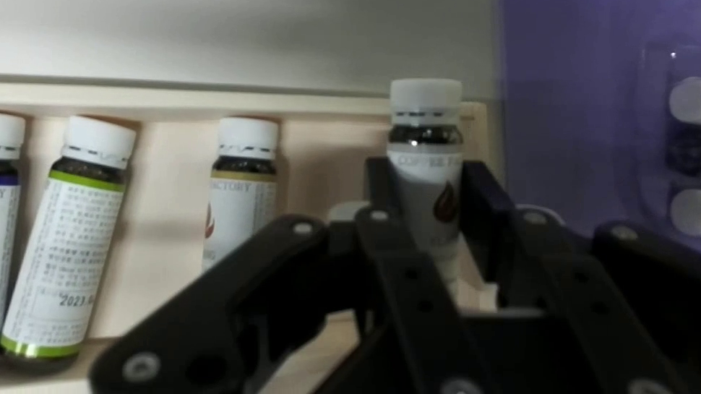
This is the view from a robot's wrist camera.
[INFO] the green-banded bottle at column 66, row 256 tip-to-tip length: 77 mm
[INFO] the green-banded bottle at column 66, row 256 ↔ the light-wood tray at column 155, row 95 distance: 61 mm
